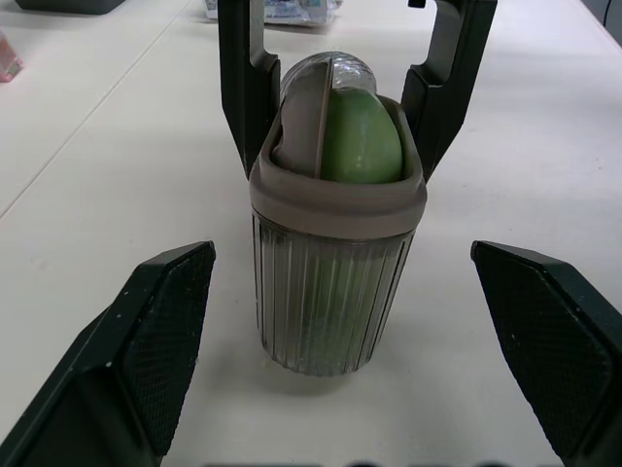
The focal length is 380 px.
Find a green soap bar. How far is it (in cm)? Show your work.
Position in the image: (362, 153)
Edges: (360, 183), (368, 92)
Size in pixels = √((368 - 360)² + (183 - 92)²) = 91 px
Physical size ≈ 2.0 cm
Distance from the camera = focal length · physical size / size in pixels = 380 · 2.0 / 91 = 8.4 cm
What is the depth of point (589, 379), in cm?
6.1
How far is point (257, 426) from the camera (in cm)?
11.0
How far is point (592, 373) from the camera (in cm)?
6.1
